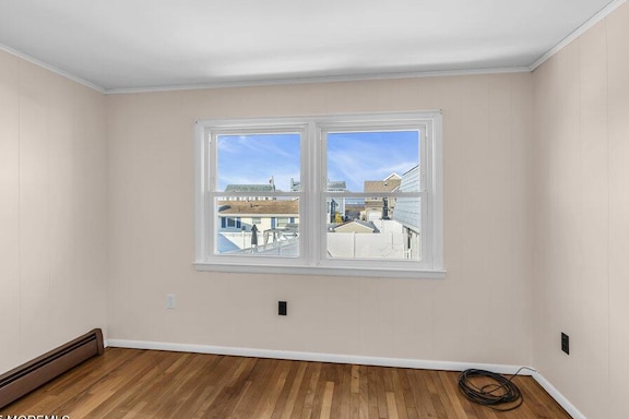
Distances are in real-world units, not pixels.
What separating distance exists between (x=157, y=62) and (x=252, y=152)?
1017mm

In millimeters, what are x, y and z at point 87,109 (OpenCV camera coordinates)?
(-1989, -877, 2990)

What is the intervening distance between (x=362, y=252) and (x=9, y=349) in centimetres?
264

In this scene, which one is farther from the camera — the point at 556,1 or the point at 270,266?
the point at 270,266

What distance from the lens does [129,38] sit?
86.7 inches

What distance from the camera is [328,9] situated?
6.12ft

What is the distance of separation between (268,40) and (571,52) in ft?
6.36

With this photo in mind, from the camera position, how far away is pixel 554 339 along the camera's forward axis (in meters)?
2.42

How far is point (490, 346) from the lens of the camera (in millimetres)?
2728

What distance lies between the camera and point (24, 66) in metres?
2.43

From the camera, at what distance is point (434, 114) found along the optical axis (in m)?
2.79

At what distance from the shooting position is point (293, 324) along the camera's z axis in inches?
116

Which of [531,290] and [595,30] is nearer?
[595,30]

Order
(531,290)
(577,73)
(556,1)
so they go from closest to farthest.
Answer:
(556,1) → (577,73) → (531,290)

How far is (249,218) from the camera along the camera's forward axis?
10.4 ft

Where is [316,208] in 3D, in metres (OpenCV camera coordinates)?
(0.01, -0.01, 2.98)

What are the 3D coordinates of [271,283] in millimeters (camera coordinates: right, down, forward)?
(-377, 641, 2990)

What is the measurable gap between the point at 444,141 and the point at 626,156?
46.3 inches

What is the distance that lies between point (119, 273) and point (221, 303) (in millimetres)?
1024

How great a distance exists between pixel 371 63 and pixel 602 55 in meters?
1.37

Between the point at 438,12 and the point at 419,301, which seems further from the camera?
the point at 419,301

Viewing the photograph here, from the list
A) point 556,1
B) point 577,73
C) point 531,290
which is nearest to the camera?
point 556,1

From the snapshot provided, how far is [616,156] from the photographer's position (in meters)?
1.82
